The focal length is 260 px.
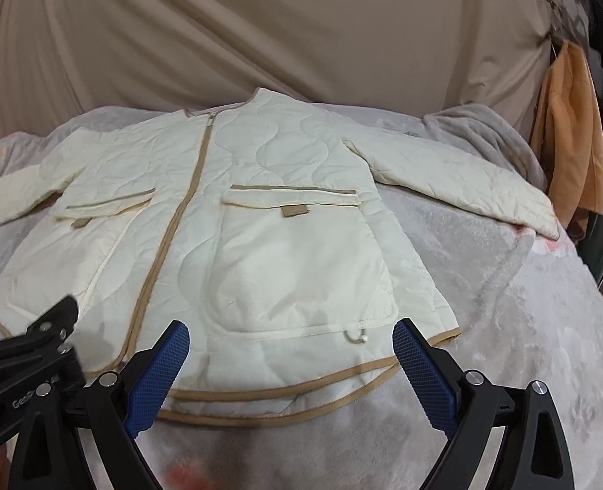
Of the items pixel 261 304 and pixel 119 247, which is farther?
pixel 119 247

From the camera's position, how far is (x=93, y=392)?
5.1 cm

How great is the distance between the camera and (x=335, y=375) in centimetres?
16.4

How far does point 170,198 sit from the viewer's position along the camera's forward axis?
31.4cm

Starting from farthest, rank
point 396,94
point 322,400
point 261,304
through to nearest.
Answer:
point 396,94
point 261,304
point 322,400

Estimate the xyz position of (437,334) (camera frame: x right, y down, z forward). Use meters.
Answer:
(0.114, 0.074, 0.192)

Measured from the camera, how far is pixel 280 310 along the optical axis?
18.9 cm

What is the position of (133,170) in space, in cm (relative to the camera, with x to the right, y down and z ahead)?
(-27.0, -12.3, 35.5)

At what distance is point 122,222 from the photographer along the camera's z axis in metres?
0.257

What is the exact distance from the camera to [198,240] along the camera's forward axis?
0.818 ft

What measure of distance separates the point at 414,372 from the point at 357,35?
24.86 inches

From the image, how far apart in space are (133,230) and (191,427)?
215 mm

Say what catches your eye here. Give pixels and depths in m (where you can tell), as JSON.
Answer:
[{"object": "bunched grey throw", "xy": [481, 134], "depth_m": 0.482}, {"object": "orange garment", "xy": [571, 134]}, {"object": "grey blanket", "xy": [503, 306], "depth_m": 0.231}]

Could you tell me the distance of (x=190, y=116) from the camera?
0.510 m

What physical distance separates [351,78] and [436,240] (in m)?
0.452

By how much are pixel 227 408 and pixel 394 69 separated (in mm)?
706

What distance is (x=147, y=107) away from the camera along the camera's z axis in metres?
0.521

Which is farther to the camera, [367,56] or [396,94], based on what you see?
[396,94]
